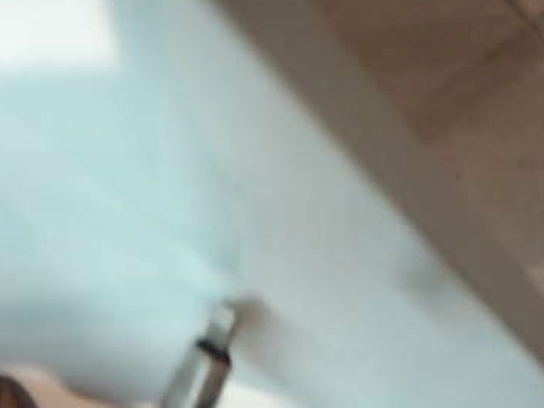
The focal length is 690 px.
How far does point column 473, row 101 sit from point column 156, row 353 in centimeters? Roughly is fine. 98
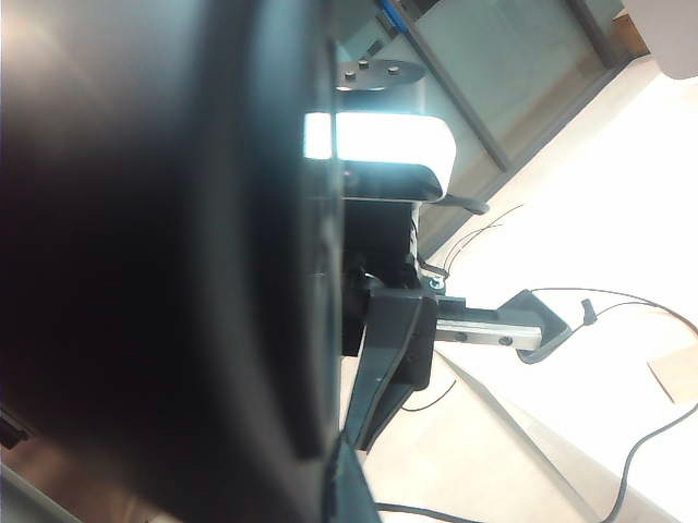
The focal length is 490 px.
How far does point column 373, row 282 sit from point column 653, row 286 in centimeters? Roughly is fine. 51
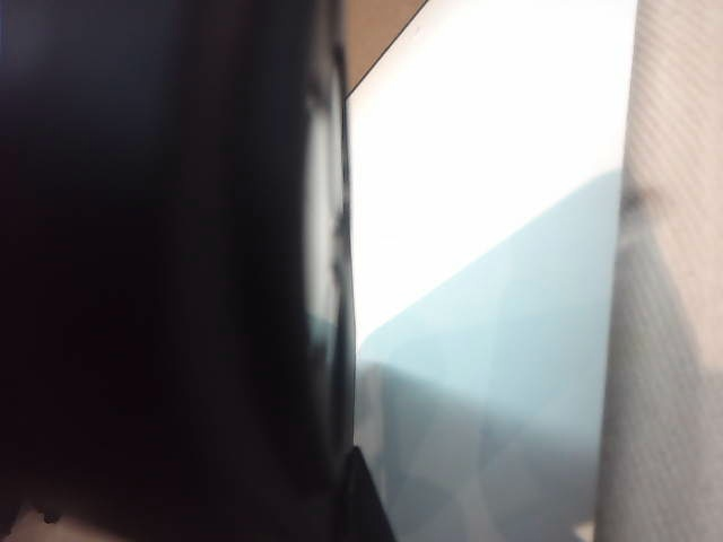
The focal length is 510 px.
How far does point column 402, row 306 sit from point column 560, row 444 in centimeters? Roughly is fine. 8
